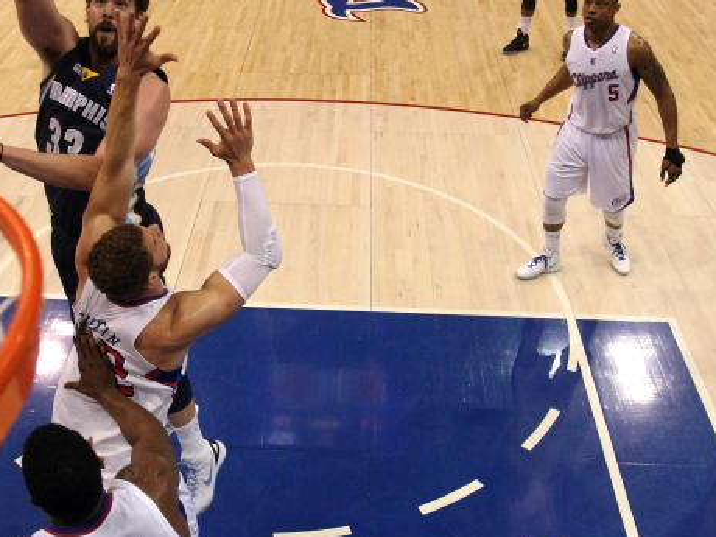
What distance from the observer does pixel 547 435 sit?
14.6 feet

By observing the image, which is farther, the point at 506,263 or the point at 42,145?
the point at 506,263

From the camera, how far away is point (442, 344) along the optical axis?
4965 millimetres

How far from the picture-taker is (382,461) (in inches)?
166

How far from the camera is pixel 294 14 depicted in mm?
9216

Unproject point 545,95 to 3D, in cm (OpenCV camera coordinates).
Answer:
(111, -104, 529)

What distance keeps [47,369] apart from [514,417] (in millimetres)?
2490

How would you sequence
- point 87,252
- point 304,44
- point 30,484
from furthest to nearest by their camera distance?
point 304,44 > point 87,252 > point 30,484

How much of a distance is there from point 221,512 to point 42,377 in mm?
1311

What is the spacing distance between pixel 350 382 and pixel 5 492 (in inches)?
72.8

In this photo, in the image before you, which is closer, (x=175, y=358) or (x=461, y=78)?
(x=175, y=358)

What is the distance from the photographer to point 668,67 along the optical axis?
838 centimetres

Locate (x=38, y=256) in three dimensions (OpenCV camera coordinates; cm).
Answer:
(-80, -3, 206)

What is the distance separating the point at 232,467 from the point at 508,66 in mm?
5471

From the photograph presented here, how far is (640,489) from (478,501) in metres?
0.77

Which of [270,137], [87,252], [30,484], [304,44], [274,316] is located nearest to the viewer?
[30,484]

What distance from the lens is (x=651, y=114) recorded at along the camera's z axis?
7.46 metres

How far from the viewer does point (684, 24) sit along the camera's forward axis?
9.36 meters

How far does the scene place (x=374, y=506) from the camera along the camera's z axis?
158 inches

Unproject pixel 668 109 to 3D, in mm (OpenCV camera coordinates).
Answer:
(1713, -895, 5011)

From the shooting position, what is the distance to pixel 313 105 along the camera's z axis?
7.37 meters

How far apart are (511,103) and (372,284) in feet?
9.62

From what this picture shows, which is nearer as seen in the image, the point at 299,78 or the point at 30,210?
the point at 30,210
